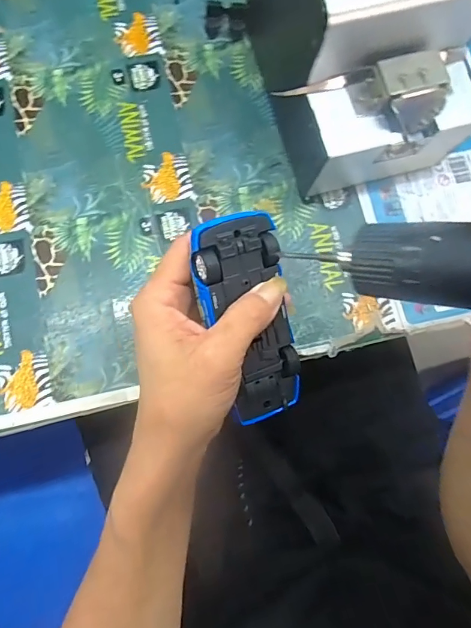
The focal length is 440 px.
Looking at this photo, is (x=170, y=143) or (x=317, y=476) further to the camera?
(x=317, y=476)

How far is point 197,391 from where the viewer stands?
0.760 feet

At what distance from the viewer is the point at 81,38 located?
37.4cm

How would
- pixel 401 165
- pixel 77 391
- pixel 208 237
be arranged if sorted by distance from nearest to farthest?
pixel 208 237
pixel 77 391
pixel 401 165

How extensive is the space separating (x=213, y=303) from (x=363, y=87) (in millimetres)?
189

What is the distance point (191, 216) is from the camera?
0.366m

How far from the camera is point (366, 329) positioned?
0.366 meters

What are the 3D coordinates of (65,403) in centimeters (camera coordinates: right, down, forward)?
(-13.3, 6.8, 34.3)

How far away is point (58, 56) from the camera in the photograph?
1.222ft

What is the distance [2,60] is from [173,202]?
209 millimetres

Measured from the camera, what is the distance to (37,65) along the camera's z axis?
1.217ft

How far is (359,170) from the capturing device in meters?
0.378

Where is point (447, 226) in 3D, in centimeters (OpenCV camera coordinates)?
(8.3, -3.5, 17.4)

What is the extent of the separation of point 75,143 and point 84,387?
0.685 feet

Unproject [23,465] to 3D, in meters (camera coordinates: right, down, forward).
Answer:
(-0.353, 0.247, 0.740)

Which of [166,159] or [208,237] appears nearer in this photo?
[208,237]

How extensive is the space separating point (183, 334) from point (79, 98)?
26.2 centimetres

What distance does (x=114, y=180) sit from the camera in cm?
36.3

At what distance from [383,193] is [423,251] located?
0.231 meters

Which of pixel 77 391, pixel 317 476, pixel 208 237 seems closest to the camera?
pixel 208 237

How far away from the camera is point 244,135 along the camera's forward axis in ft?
1.241

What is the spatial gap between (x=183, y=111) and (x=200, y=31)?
0.280ft
